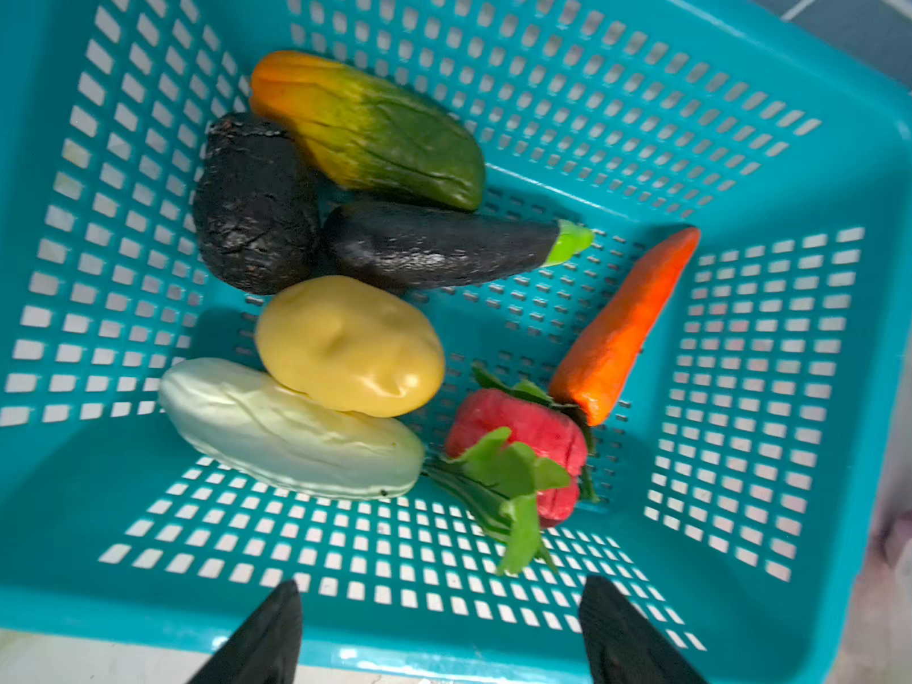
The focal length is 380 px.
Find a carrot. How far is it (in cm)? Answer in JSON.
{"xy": [589, 376], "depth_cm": 21.7}
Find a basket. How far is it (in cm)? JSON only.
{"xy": [654, 115], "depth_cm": 18.6}
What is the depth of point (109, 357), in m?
0.162
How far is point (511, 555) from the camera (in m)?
0.155
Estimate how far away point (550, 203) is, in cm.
24.4
